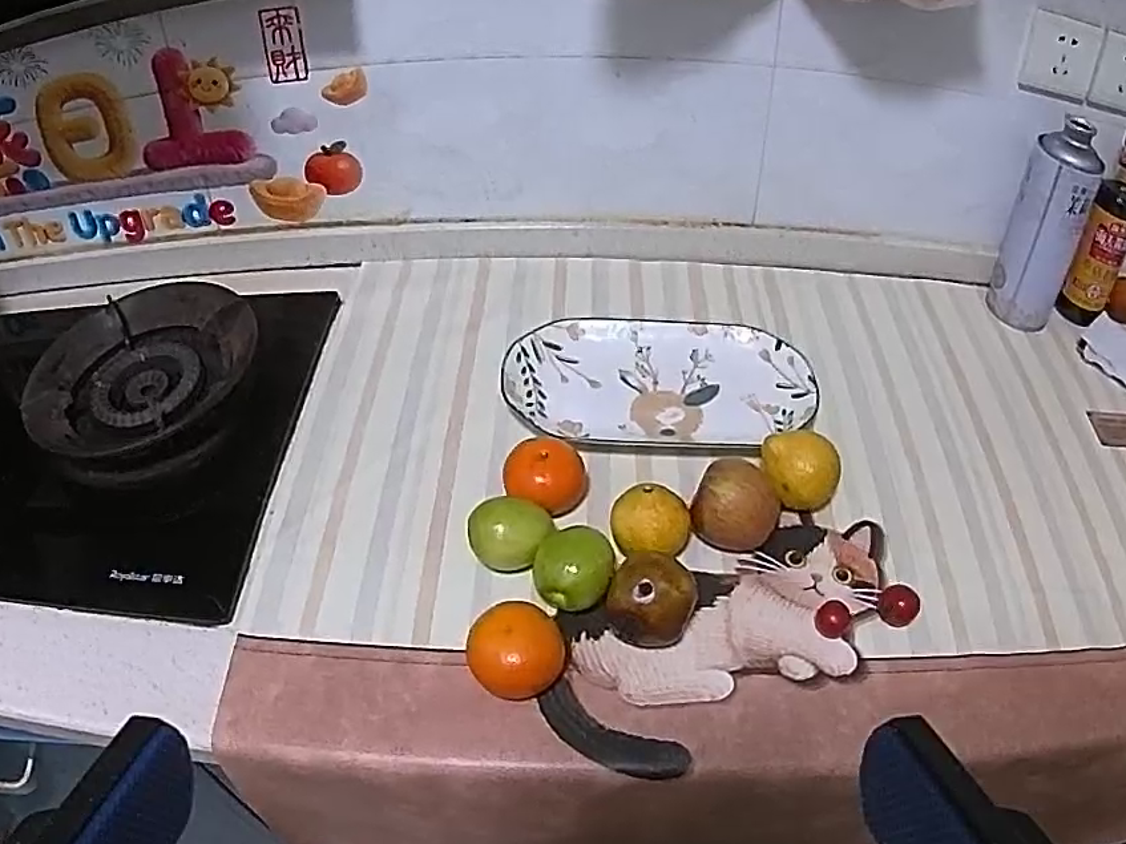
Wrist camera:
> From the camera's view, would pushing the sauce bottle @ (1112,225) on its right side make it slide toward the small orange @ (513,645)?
yes
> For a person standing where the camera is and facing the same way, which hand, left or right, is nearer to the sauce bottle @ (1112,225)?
right
